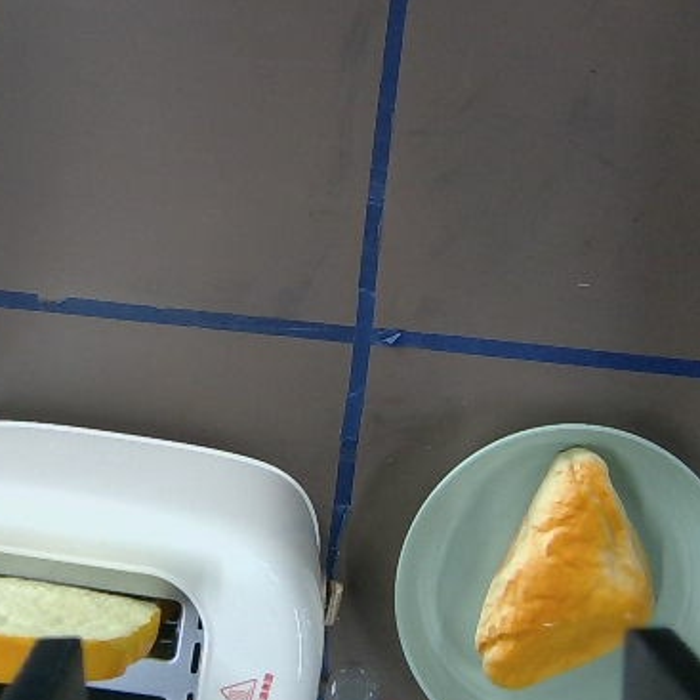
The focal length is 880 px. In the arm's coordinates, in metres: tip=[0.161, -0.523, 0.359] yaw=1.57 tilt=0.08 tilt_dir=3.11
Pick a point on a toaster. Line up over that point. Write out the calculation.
Toaster: pixel (195, 531)
Going straight down, the gripper lands at: (304, 422)
Offset right in the image: about -0.050 m
Offset up in the image: about -0.028 m
Image right, in the arm's axes = (cos(yaw), sin(yaw)) = (cos(1.57), sin(1.57)) = (0.001, 1.000)
Image up, in the arm's axes = (-sin(yaw), cos(yaw)) = (-1.000, 0.001)
Move = offset right * image right + offset up * image up = -0.050 * (0.001, 1.000) + (-0.028) * (-1.000, 0.001) = (0.028, -0.050) m
New position = tip + move = (0.161, -0.523) + (0.028, -0.050) = (0.189, -0.573) m
Distance to move = sqrt(0.028^2 + (-0.050)^2) = 0.057 m
Lined up before moving (within 0.02 m)? 0.057 >= 0.02, so no
